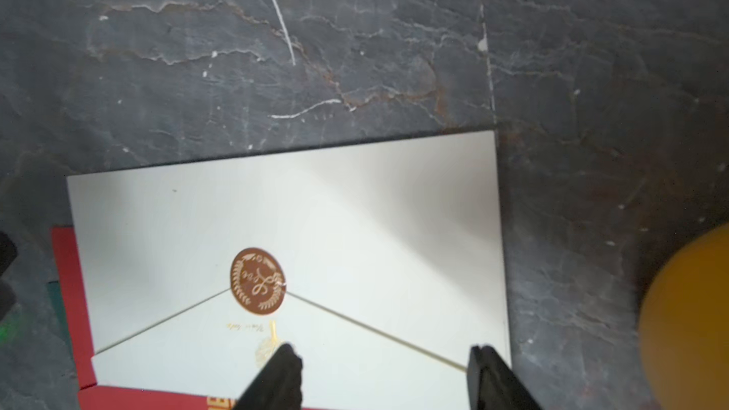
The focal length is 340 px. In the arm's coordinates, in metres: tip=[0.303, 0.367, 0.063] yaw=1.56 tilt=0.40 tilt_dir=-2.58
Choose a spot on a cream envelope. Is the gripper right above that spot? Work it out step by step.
Cream envelope: at (372, 223)
Spot straight below the gripper: (418, 282)
Offset right in the image ≈ -0.019 m
Offset up in the image ≈ 0.022 m
Image right, in the arm's axes = (cos(yaw), sin(yaw)) = (cos(1.56), sin(1.56)) = (0.011, 1.000)
Image up, in the arm's axes = (-sin(yaw), cos(yaw)) = (-1.000, 0.011)
Move = offset right × image right + offset up × image up = -0.019 × (0.011, 1.000) + 0.022 × (-1.000, 0.011) = (-0.022, -0.019) m
New position = tip + move = (0.303, 0.367) + (-0.022, -0.019) = (0.281, 0.348) m
Distance to move = √((-0.022)² + (-0.019)²) = 0.029 m
Lined up (within 0.02 m)? 0.029 ≥ 0.02, so no
